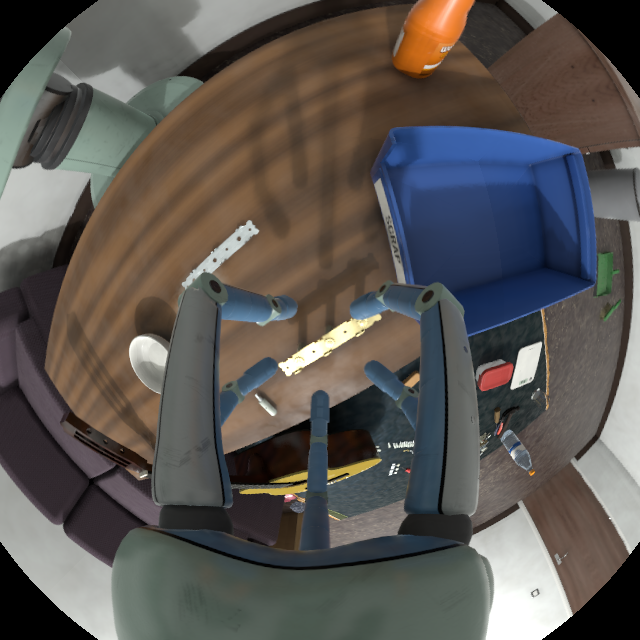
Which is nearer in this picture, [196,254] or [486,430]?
[196,254]

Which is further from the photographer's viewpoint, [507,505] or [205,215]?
[507,505]

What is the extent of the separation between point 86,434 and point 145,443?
0.143 m

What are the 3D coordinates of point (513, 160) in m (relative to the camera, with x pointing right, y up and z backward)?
(0.221, 0.182, -0.157)

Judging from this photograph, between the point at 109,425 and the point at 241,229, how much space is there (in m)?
0.527

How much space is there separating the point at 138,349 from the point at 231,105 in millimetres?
316

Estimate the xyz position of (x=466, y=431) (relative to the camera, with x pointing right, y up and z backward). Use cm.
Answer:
(3.0, -2.3, -3.7)

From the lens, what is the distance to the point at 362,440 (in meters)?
0.705

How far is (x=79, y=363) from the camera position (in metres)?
0.284

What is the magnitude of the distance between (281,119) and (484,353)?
96.0 centimetres

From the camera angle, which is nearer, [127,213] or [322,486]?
[322,486]

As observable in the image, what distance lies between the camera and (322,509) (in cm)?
10.3

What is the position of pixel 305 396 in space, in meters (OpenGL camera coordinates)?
(-0.018, -0.093, -0.275)

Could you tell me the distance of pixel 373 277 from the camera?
22.6 centimetres

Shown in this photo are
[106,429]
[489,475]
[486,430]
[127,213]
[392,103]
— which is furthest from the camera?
[489,475]

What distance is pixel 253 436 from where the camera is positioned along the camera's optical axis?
0.996ft

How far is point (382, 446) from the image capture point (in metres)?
0.919

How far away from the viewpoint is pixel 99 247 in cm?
21.4

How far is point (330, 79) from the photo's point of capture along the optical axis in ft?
0.503

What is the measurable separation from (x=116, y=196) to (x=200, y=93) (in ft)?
0.547

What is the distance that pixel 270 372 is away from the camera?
167mm

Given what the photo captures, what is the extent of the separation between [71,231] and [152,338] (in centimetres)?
108.7

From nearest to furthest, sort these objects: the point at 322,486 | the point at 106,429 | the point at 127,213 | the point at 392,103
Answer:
the point at 322,486 < the point at 392,103 < the point at 127,213 < the point at 106,429
